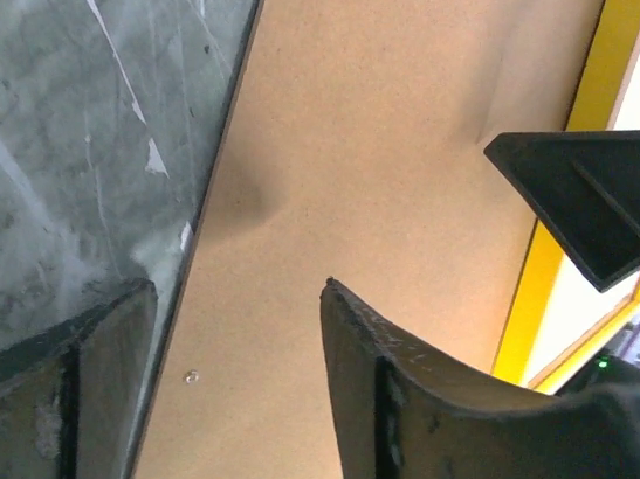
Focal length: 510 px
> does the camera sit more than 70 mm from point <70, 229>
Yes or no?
Yes
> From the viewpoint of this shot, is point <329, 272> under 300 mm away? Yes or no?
Yes
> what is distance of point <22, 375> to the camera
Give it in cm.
Approximately 7 cm.
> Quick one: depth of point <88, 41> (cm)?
It's 11 cm away.
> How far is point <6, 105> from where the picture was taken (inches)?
Depth: 4 in.
